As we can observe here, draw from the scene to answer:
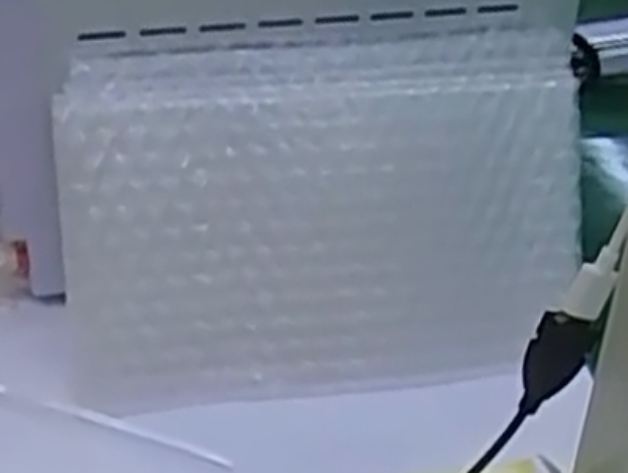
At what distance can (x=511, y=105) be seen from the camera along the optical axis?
0.494 m

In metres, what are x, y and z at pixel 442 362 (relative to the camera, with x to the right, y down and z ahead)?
(0.055, 0.054, 0.500)

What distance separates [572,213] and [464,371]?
8.5 cm

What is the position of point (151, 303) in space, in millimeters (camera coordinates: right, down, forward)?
(-65, 27, 470)

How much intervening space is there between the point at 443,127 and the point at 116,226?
14.0cm

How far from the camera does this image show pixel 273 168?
471 mm

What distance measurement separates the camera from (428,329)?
497 mm

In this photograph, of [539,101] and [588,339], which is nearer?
[588,339]

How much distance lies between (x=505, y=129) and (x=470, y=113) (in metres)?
0.016

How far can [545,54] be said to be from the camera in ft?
1.713

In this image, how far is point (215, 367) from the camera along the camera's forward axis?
0.480m

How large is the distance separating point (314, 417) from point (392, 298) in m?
0.059

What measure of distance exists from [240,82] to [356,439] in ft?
0.509

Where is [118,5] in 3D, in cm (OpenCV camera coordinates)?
(-7.8, -9.2, 47.1)

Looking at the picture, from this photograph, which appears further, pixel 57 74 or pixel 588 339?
pixel 57 74

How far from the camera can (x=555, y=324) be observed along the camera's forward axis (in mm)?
372

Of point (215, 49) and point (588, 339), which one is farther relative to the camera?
point (215, 49)

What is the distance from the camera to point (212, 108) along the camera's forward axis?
0.464 m

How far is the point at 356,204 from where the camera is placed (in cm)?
48.3

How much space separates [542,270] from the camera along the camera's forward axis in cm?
51.3
